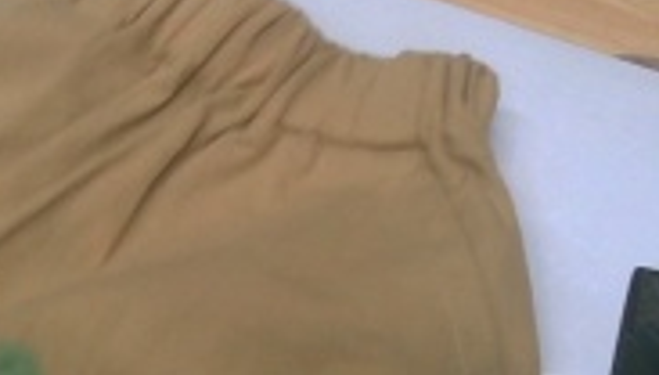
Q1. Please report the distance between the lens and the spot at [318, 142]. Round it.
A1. ~23 centimetres.

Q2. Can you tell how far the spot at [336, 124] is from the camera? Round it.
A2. ~23 centimetres.

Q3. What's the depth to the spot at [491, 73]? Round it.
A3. ~24 centimetres.

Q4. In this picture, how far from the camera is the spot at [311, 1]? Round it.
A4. ~30 centimetres.

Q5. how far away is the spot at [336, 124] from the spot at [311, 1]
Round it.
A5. ~9 centimetres.

